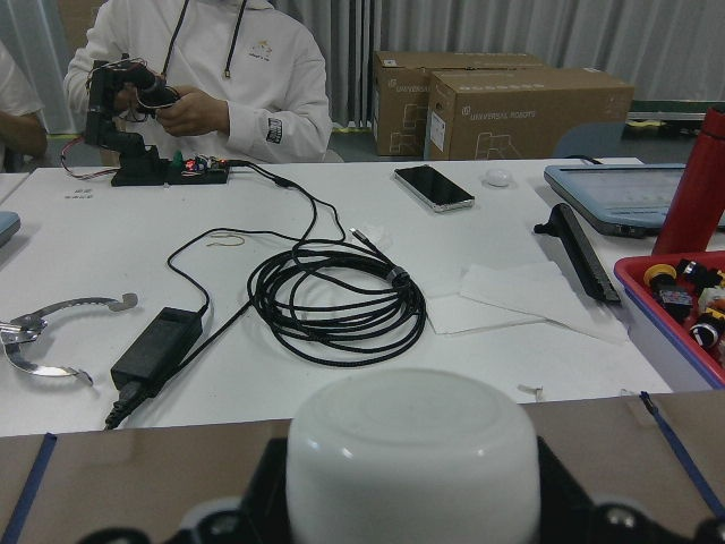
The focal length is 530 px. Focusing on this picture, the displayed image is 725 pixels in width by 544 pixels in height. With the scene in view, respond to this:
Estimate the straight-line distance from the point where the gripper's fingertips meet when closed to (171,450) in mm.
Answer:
292

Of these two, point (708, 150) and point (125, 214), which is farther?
point (125, 214)

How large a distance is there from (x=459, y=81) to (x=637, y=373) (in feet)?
7.26

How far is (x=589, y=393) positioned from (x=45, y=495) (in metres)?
0.49

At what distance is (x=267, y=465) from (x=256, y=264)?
0.61 metres

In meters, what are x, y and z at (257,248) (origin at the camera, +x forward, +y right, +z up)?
(0.768, -0.156, 0.034)

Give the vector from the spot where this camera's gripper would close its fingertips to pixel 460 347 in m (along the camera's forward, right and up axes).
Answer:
(0.447, 0.098, -0.029)

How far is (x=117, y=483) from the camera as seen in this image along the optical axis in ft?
1.22

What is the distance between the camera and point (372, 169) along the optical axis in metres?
1.01

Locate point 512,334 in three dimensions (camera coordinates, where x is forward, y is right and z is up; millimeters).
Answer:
(626, 175, -75)

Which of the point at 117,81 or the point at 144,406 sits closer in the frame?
the point at 144,406

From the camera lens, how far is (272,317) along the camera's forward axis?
0.63 m

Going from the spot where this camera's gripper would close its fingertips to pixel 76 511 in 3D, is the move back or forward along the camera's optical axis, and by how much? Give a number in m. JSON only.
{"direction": "forward", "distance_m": 0.193}

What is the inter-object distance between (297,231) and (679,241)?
54.6 cm

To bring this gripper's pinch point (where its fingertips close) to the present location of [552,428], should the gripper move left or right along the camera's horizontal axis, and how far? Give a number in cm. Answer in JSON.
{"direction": "right", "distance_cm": 13.8}

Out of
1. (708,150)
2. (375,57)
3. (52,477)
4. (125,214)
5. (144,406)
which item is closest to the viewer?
(52,477)

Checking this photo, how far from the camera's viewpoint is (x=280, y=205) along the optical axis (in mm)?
880

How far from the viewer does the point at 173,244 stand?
77.3 centimetres

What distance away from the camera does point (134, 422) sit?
0.51 m

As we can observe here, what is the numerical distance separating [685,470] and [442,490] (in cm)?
38.5

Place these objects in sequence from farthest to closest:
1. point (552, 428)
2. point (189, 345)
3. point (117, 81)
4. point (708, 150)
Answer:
point (117, 81) > point (708, 150) > point (189, 345) > point (552, 428)

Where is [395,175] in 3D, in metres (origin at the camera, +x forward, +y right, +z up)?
(0.978, 0.058, 0.180)

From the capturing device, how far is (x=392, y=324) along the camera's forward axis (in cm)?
62.4

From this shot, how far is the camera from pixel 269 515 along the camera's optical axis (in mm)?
119

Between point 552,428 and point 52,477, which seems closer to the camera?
point 52,477

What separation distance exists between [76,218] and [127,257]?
16.5 centimetres

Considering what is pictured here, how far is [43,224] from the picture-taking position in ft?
2.65
